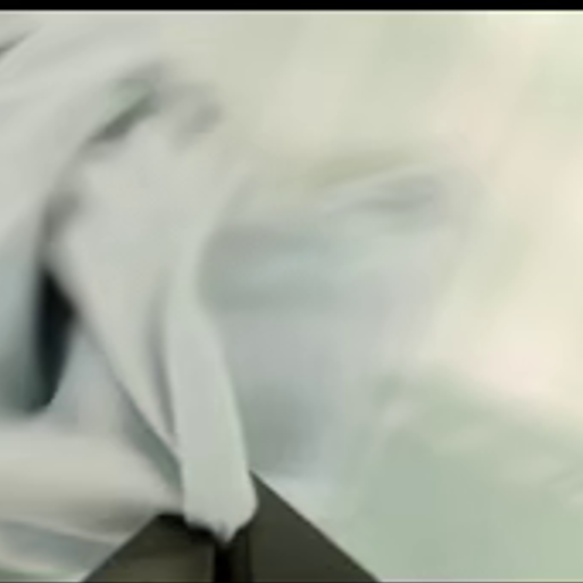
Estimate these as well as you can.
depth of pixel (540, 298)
Maybe 0.370 metres.
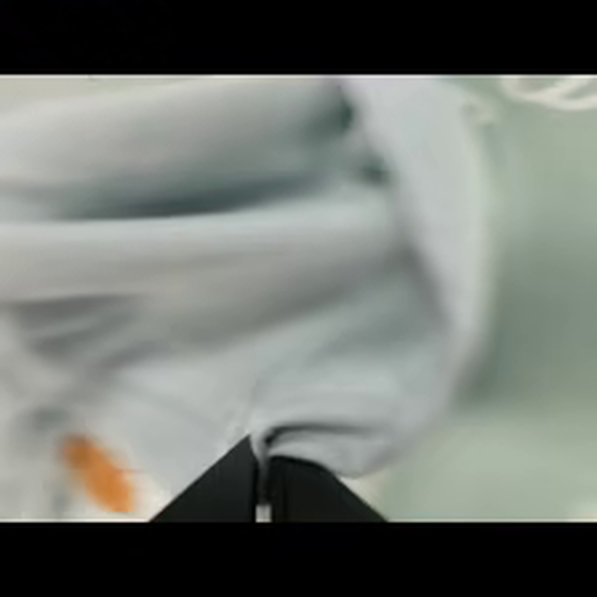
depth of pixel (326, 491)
Maybe 0.147 metres.
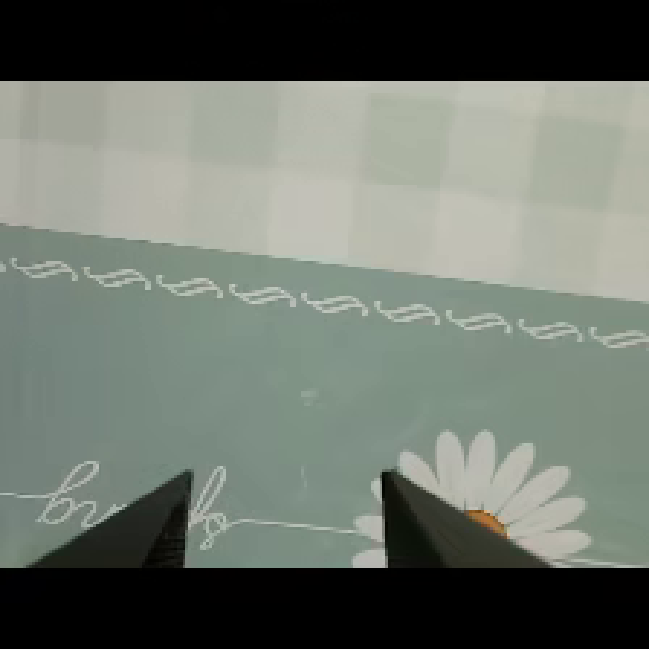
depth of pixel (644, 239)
Maybe 0.322 metres.
